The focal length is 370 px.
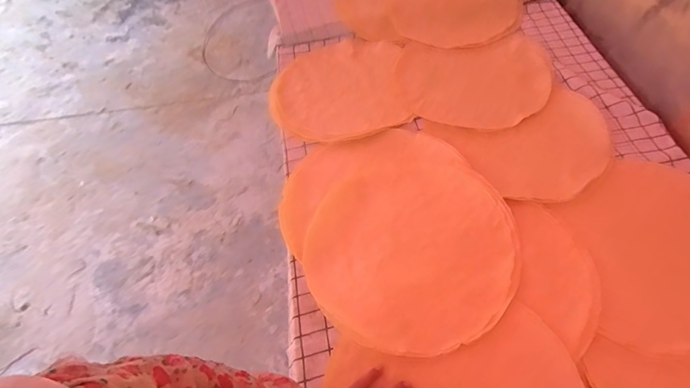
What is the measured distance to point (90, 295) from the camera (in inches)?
63.06

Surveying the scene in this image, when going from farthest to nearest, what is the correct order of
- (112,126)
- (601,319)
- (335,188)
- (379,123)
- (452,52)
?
(112,126)
(452,52)
(379,123)
(335,188)
(601,319)

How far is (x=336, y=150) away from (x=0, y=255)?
6.517 ft

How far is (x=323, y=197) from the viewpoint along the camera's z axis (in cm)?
71.6

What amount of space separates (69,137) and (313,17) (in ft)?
5.908

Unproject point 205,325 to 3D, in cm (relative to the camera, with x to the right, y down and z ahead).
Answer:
(-50.8, 48.5, 141.0)

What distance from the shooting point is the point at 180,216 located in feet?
5.629

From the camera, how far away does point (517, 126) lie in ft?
2.547

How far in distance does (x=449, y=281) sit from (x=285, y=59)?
2.337 feet

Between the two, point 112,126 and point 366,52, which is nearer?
point 366,52

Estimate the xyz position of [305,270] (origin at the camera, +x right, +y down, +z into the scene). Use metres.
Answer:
(-0.066, 0.133, 0.656)

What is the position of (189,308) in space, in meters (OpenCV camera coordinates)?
(-0.586, 0.437, 1.466)

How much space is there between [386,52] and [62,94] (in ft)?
7.514

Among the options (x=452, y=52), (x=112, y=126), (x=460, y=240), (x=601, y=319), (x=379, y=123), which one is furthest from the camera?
(x=112, y=126)

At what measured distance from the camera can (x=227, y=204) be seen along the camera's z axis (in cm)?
171.6

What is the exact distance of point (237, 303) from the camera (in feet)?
4.790

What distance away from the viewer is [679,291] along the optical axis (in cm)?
53.5

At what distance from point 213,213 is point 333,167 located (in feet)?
3.627

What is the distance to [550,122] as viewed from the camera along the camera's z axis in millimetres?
769

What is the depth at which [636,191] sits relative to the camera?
0.643 m

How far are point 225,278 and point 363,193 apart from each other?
1023 millimetres

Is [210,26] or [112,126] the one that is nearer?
[112,126]
